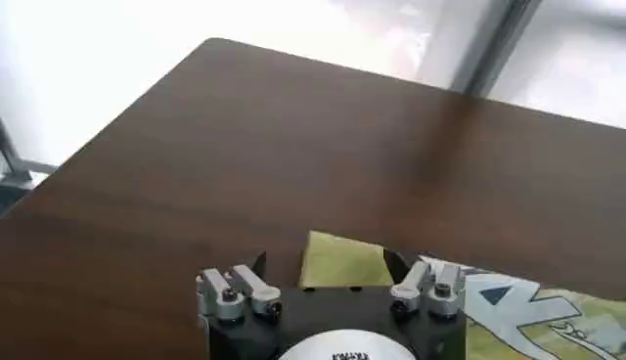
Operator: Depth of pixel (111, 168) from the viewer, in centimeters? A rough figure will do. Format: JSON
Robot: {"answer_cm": 29}
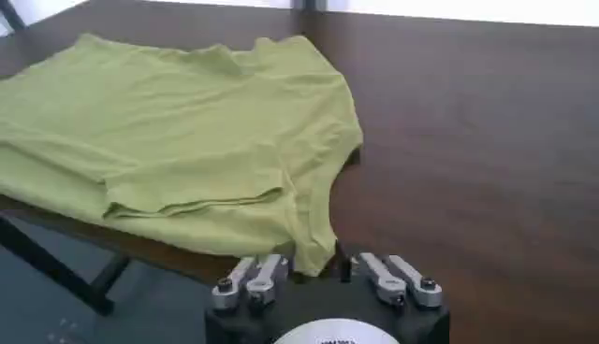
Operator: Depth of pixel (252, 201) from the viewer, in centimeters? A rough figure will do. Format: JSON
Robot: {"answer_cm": 28}
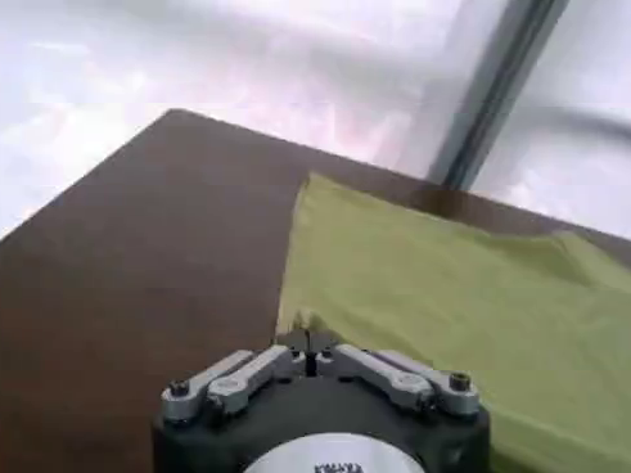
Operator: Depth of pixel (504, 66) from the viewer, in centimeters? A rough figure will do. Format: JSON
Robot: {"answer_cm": 81}
